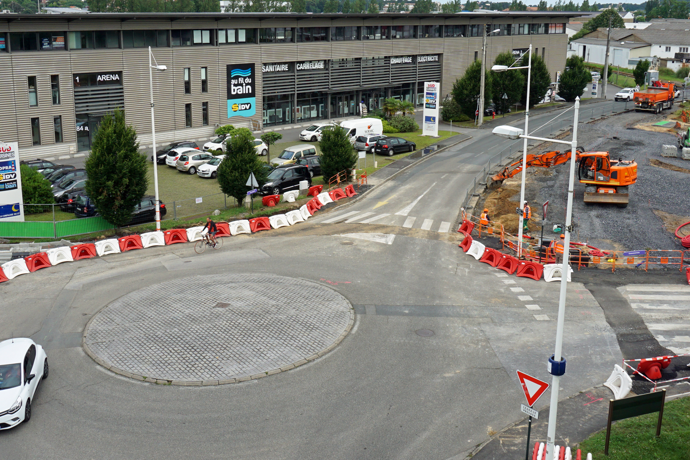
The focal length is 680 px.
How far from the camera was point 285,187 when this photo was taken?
37592mm

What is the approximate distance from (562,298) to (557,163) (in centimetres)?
3329

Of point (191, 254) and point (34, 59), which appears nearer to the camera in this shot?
point (191, 254)

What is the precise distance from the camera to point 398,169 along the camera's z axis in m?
44.4

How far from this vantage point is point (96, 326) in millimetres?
21025

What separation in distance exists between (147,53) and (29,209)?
19.6 meters

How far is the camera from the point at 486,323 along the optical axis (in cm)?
2160

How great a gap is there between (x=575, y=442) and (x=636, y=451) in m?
1.22

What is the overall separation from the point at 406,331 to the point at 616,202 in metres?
19.1

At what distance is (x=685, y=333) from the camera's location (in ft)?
68.8

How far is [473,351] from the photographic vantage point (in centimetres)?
1961

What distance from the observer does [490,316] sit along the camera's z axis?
22129mm

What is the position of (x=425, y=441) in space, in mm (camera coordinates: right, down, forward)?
(1755, 4643, 15318)

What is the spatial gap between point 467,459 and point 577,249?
14.6 meters

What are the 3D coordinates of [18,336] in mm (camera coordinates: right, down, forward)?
(-9860, 3205, 20350)

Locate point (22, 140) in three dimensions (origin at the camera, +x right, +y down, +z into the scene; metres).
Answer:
(-21.44, -5.96, 44.01)

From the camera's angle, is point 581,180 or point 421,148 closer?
point 581,180

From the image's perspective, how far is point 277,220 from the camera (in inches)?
1277

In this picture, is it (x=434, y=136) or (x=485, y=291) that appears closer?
(x=485, y=291)

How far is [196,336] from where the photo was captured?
2026cm

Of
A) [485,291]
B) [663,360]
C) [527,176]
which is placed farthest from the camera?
[527,176]

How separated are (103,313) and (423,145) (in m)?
34.7

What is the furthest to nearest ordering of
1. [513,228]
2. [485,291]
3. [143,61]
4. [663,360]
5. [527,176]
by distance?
1. [143,61]
2. [527,176]
3. [513,228]
4. [485,291]
5. [663,360]
